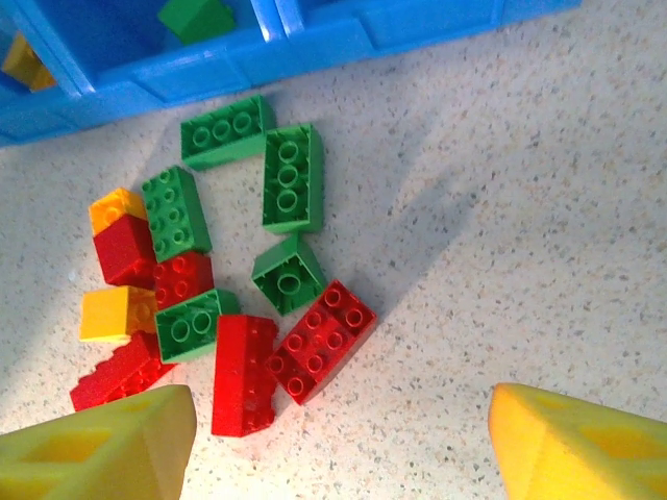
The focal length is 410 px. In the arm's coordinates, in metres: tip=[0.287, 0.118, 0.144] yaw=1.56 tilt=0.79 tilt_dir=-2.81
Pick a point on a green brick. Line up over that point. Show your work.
Green brick: pixel (177, 223)
Going straight down, the gripper lands at: (422, 385)
Offset right in the image ≈ -0.149 m
Offset up in the image ≈ 0.102 m
Image right, in the arm's axes = (cos(yaw), sin(yaw)) = (cos(1.56), sin(1.56)) = (0.011, 1.000)
Image up, in the arm's axes = (-sin(yaw), cos(yaw)) = (-1.000, 0.011)
Move = offset right * image right + offset up * image up = -0.149 * (0.011, 1.000) + 0.102 * (-1.000, 0.011) = (-0.104, -0.148) m
New position = tip + move = (0.287, 0.118) + (-0.104, -0.148) = (0.183, -0.030) m
Length of the move = sqrt((-0.104)^2 + (-0.148)^2) = 0.181 m
Lined up to begin with (within 0.02 m)? 0.181 >= 0.02, so no
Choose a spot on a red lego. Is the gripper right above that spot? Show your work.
Red lego: pixel (337, 323)
Going straight down, the gripper lands at: (422, 385)
Offset right in the image ≈ -0.040 m
Offset up in the image ≈ 0.033 m
Image right, in the arm's axes = (cos(yaw), sin(yaw)) = (cos(1.56), sin(1.56)) = (0.011, 1.000)
Image up, in the arm's axes = (-sin(yaw), cos(yaw)) = (-1.000, 0.011)
Move = offset right * image right + offset up * image up = -0.040 * (0.011, 1.000) + 0.033 * (-1.000, 0.011) = (-0.033, -0.040) m
New position = tip + move = (0.287, 0.118) + (-0.033, -0.040) = (0.254, 0.078) m
Length of the move = sqrt((-0.033)^2 + (-0.040)^2) = 0.052 m
Lined up (within 0.02 m)? 0.052 >= 0.02, so no
